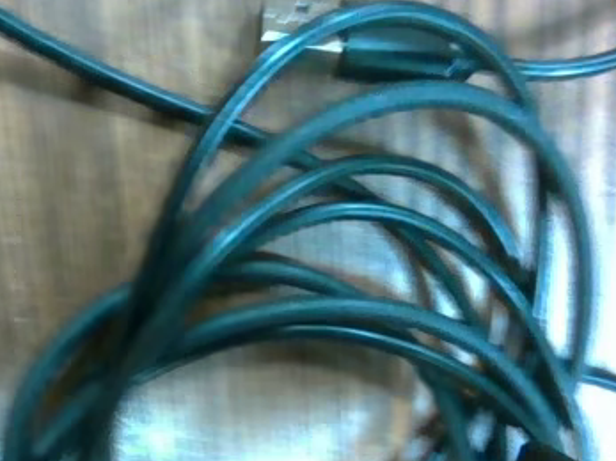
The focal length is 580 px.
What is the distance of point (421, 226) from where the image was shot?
4.09 inches

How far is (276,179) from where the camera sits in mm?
98

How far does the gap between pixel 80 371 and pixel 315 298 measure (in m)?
0.042

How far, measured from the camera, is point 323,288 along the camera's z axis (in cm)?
10.1

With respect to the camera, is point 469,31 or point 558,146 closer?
point 469,31

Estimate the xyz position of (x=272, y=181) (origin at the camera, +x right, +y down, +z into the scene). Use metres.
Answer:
(-0.006, -0.008, 0.097)

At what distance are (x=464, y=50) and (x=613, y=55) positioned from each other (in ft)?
0.107

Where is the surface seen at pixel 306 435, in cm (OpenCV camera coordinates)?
(-0.1, 4.0, 11.1)

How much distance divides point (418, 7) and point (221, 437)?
8.1cm

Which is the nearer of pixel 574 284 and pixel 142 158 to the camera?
pixel 142 158

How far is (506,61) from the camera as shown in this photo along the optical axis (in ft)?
0.322

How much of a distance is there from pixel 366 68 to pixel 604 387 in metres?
0.086

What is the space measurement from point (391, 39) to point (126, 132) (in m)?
0.045

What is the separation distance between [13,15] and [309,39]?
0.046m

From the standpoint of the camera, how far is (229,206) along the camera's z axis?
89mm

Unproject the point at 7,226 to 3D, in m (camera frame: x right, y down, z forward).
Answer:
(-0.049, -0.001, 0.089)

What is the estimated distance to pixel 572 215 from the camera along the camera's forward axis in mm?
115

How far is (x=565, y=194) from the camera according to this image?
112 mm

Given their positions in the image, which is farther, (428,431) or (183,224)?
(428,431)

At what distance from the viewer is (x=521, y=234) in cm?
11.8

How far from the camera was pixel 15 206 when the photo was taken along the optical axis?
0.089 meters
